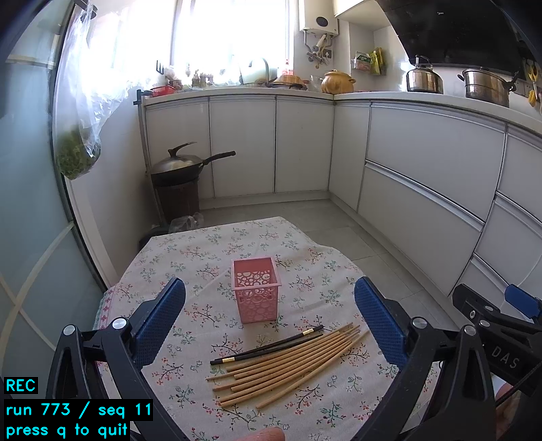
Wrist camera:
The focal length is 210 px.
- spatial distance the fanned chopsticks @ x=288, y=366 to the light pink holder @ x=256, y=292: 5.3 inches
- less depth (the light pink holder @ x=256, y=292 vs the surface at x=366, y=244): the light pink holder @ x=256, y=292
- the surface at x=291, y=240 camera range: 23.0 inches
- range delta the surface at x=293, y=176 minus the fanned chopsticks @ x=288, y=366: 43.8 inches
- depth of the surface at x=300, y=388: 9.3 inches
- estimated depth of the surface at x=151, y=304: 3.1 inches
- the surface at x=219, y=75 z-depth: 56.0 inches
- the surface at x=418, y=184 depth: 26.8 inches
